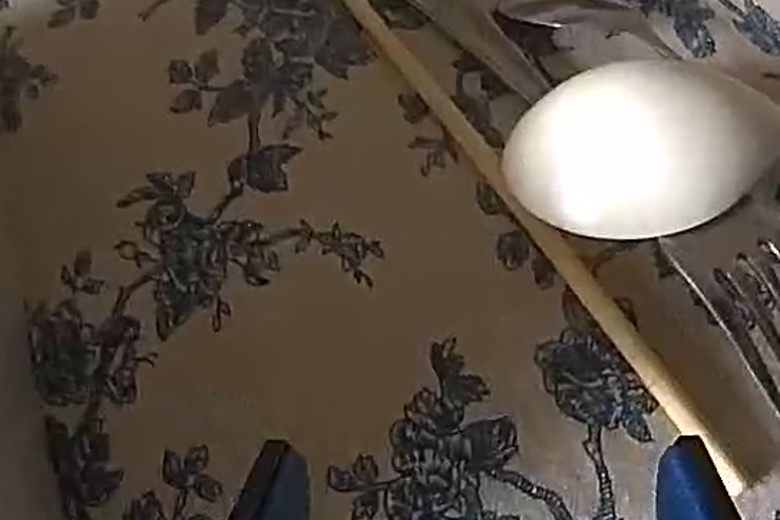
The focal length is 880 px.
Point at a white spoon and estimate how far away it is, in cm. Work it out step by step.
Pixel: (634, 148)
Edge pixels: (524, 206), (757, 90)
Size in the image = √((757 − 524)² + (206 − 90)²) = 260 px
True size ≈ 5.8 cm
Depth = focal length × true size / size in the image = 880 × 5.8 / 260 = 19.6 cm
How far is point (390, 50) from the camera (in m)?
0.227
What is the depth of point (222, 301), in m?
0.184
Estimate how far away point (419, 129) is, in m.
0.216
